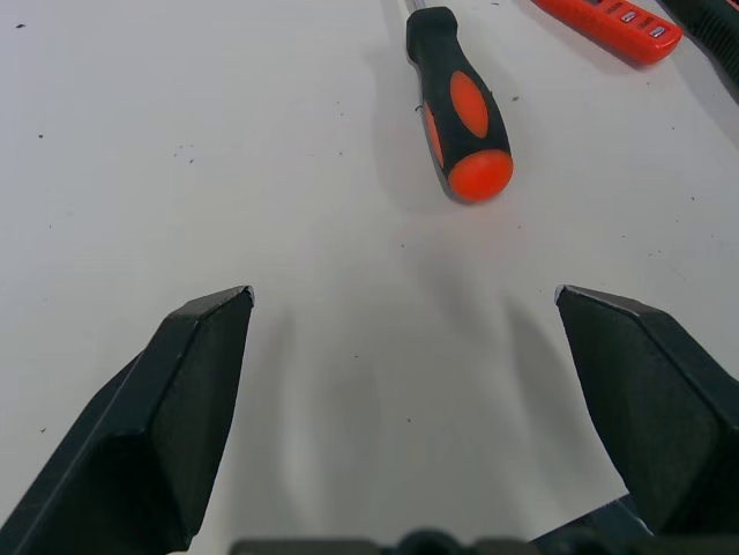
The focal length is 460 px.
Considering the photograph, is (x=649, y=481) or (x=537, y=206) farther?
(x=537, y=206)

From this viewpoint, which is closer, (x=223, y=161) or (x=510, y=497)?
(x=510, y=497)

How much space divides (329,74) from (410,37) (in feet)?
0.12

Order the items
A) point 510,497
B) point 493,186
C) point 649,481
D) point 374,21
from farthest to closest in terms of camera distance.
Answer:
point 374,21 > point 493,186 > point 510,497 > point 649,481

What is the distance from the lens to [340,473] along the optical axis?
12.3 centimetres

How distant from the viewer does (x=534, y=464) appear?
12.0 cm

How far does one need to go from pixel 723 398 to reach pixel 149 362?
81 millimetres

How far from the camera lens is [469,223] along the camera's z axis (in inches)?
6.10

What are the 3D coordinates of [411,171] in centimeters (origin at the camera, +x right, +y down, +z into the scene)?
(1.5, -3.9, 16.6)

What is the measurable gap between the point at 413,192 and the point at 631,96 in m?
0.10

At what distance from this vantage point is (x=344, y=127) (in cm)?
17.8

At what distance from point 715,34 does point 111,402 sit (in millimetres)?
249

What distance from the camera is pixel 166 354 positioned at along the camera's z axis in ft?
0.22

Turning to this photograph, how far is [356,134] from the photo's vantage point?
17.6 cm

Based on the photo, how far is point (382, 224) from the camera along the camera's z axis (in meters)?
0.16

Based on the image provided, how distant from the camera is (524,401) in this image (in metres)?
0.13

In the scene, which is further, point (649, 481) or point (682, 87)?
point (682, 87)

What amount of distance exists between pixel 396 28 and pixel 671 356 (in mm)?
183

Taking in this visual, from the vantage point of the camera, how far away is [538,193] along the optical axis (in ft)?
0.52

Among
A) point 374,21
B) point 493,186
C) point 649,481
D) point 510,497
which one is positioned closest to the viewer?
point 649,481

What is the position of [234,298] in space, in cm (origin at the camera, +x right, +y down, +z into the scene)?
(-2.7, 0.4, 9.2)

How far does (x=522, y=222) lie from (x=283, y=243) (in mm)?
82

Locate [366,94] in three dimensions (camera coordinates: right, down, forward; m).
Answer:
(-0.001, -0.075, 0.185)
